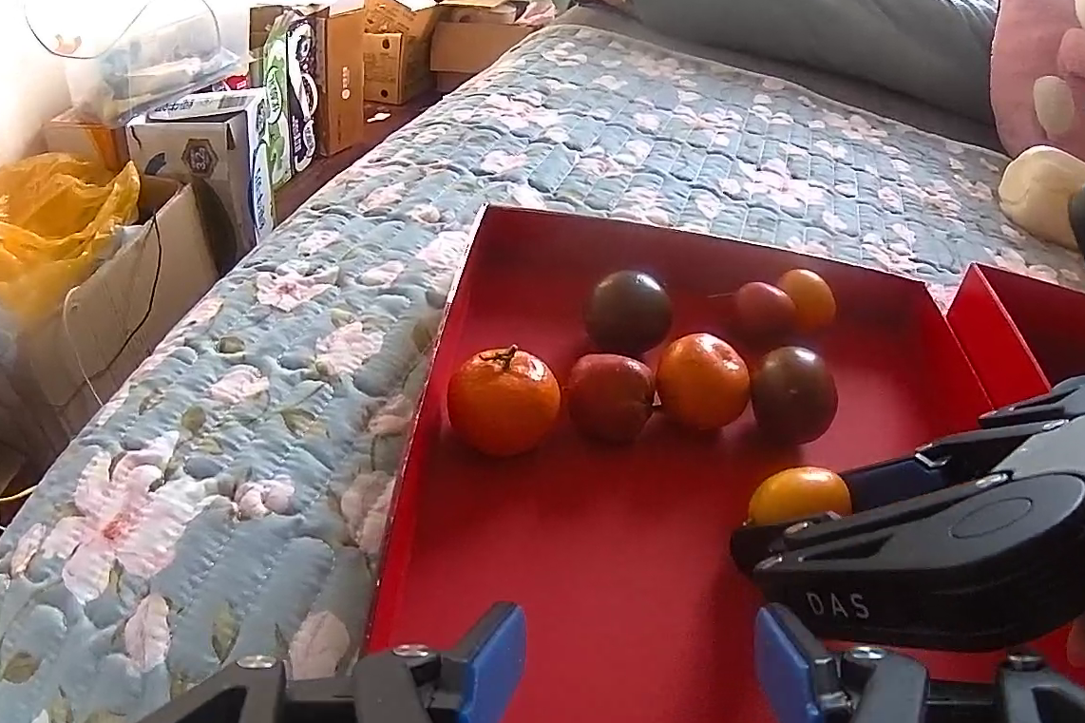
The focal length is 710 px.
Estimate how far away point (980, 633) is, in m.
0.127
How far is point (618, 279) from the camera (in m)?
0.302
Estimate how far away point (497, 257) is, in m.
0.339
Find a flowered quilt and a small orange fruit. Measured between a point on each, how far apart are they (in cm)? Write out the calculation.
Flowered quilt: pixel (211, 523), depth ≈ 21.2 cm
Small orange fruit: pixel (501, 394), depth ≈ 24.7 cm
Offset in the image plane ≈ 10.9 cm
Depth offset = 24.7 - 21.2 = 3.5 cm
Straight-line distance = √(offset in the image plane² + depth offset²) = √(10.9² + 3.5²) = 11.4 cm
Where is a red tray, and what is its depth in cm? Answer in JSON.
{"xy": [638, 708], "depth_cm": 20.7}
